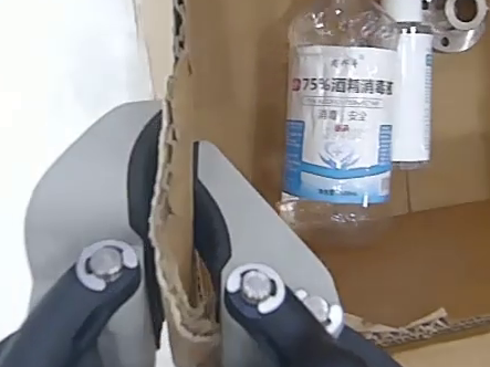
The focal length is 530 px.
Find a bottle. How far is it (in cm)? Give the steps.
Pixel: (342, 37)
Edges: (288, 88), (393, 94)
Span in pixels = sqrt((393 - 288)^2 + (94 - 88)^2) = 105 px
Actual span: about 6.2 cm
Depth = focal length * actual span / span in pixels = 530 * 6.2 / 105 = 31.3 cm
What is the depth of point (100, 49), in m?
0.354
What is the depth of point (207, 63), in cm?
35.6
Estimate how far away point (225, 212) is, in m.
0.109
